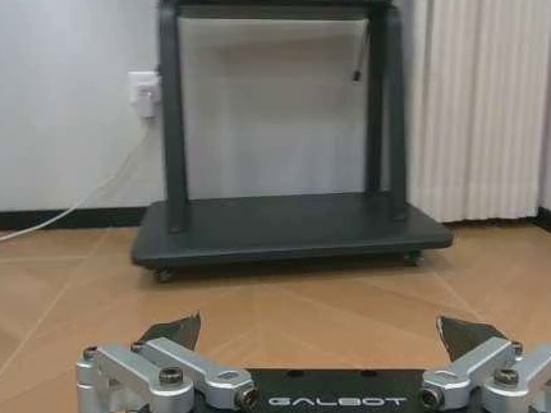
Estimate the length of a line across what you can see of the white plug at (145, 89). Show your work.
True size ≈ 12.9 cm
Edges: (145, 72), (145, 119)
Apparent size = 119 − 72 = 47 px
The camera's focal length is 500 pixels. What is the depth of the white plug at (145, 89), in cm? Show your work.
Distance from the camera = focal length × true size ÷ apparent size = 500 × 12.9 ÷ 47 = 137.2 cm
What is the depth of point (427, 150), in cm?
133.5
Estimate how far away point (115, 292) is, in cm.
102.9
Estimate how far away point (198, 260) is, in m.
1.015
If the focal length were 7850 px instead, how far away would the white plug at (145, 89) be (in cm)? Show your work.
Distance from the camera = focal length × true size ÷ apparent size = 7850 × 12.9 ÷ 47 = 2154.6 cm
